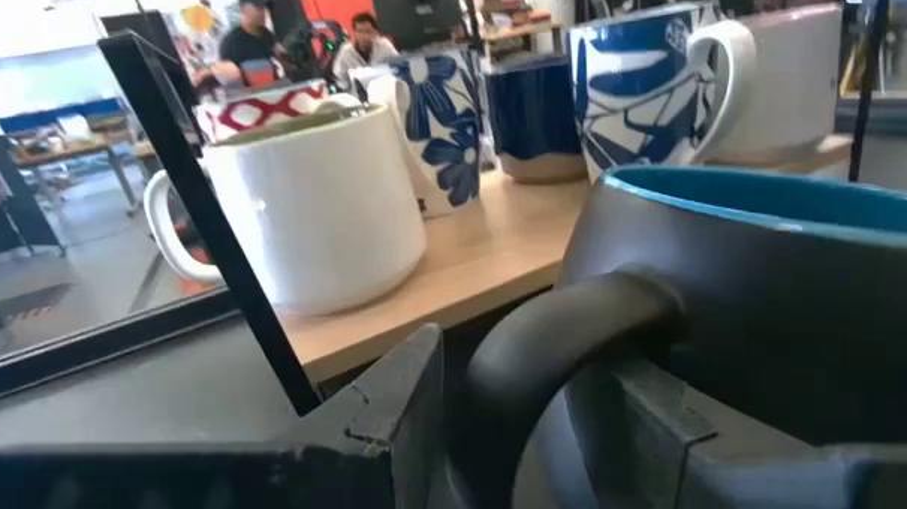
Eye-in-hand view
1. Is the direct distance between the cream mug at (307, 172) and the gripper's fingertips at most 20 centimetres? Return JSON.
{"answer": true}
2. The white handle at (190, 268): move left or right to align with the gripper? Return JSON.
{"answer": "right"}
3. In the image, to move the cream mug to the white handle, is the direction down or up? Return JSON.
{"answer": "down"}
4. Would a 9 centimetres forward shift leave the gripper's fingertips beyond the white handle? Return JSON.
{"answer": false}
